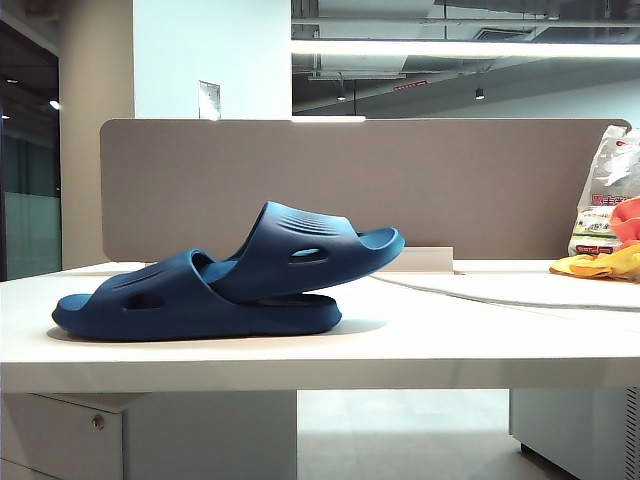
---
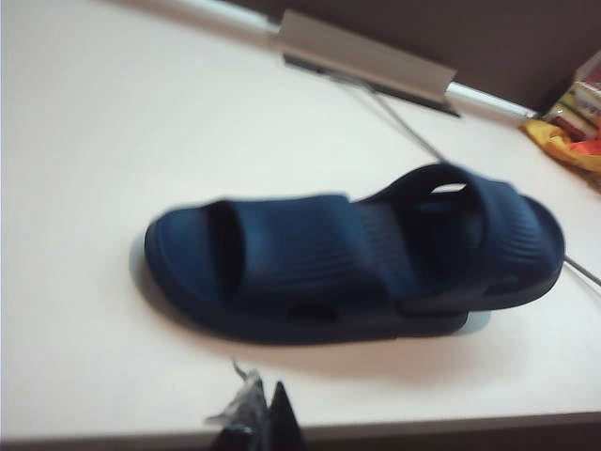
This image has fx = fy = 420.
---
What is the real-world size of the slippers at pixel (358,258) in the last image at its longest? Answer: In the real world, the longest dimension of the slippers at pixel (358,258) in the last image is about 313 mm.
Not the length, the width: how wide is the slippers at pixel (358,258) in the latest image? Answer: Side to side, the width of the slippers at pixel (358,258) in the latest image is about 110 mm.
